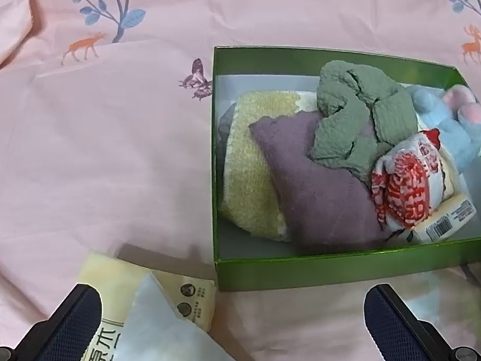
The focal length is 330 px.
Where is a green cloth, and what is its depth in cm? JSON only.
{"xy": [367, 112], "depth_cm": 19.9}
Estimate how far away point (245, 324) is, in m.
0.221
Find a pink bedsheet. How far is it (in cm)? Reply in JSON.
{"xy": [56, 143], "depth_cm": 29.8}
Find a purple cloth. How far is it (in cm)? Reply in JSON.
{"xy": [326, 207], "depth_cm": 20.9}
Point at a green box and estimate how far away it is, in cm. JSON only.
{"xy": [267, 271], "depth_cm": 19.2}
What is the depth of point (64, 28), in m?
0.397
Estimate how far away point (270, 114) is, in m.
0.248
